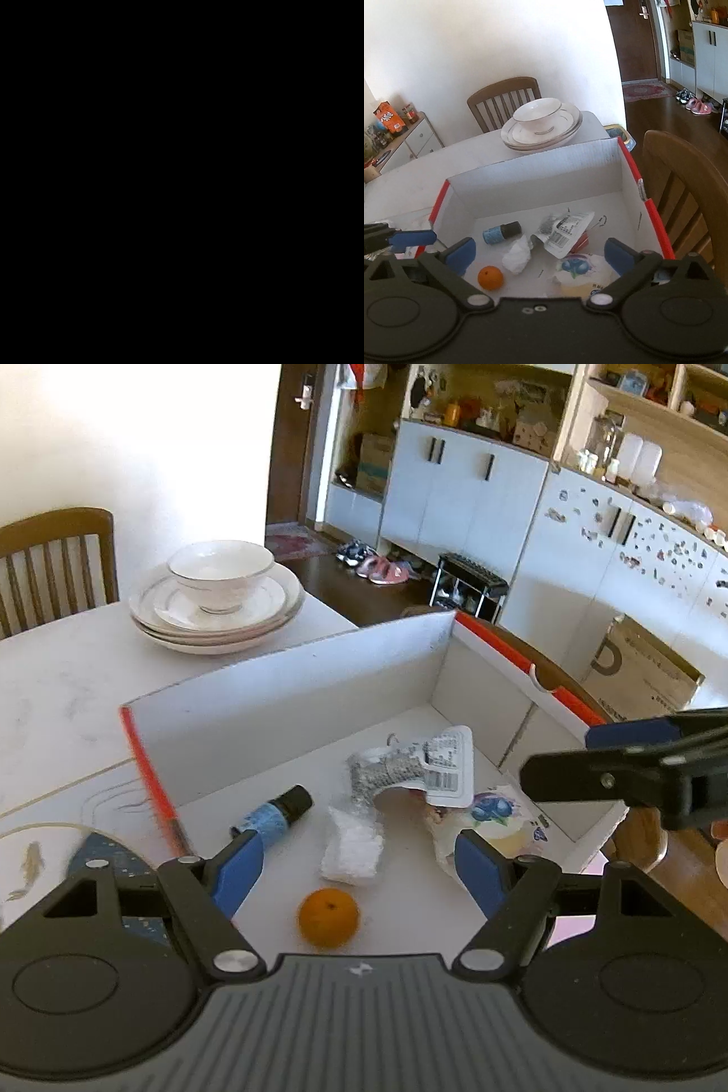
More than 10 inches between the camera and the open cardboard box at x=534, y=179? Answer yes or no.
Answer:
Yes.
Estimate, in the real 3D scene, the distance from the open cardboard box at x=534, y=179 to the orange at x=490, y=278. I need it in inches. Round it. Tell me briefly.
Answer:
Roughly 6 inches in a straight line.
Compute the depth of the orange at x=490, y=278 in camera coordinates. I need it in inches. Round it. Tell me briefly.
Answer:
Roughly 10 inches.
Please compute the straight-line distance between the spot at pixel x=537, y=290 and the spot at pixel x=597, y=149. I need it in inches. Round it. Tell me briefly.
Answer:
Estimated: 8 inches.
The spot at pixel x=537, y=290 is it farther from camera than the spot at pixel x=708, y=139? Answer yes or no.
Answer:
No.
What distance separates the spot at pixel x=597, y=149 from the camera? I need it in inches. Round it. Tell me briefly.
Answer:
Maybe 11 inches.
